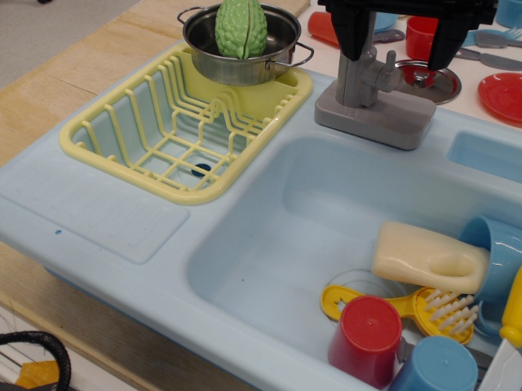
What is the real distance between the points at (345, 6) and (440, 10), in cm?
5.3
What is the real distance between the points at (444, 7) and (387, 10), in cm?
3.2
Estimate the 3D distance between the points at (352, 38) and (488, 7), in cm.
7.7
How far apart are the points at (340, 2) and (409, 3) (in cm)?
3.8
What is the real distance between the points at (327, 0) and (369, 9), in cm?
2.6
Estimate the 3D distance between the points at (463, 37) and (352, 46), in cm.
6.7
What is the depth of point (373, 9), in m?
0.292
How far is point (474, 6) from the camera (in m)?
0.270
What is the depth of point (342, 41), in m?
0.314
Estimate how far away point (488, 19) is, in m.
0.271
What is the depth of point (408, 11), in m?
0.285
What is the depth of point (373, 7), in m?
0.291
